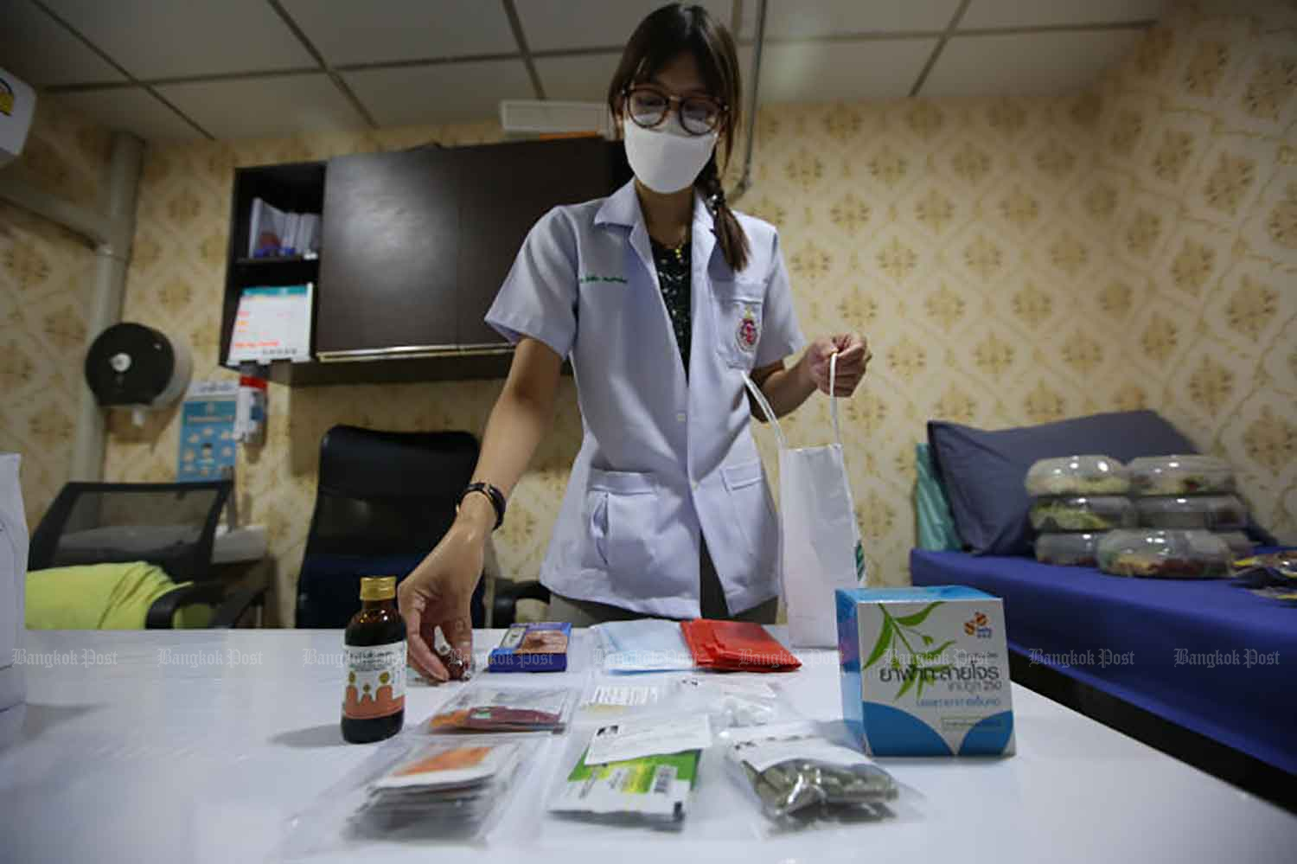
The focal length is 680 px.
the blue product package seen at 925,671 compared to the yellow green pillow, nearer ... The blue product package.
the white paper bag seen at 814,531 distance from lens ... 0.78 m.
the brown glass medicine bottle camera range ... 0.55 m.
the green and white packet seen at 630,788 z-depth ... 0.45 m.
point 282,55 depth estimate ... 2.03 m.
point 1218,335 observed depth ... 1.82 m.
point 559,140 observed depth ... 1.97 m.
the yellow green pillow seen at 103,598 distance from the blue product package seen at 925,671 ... 1.88 m.
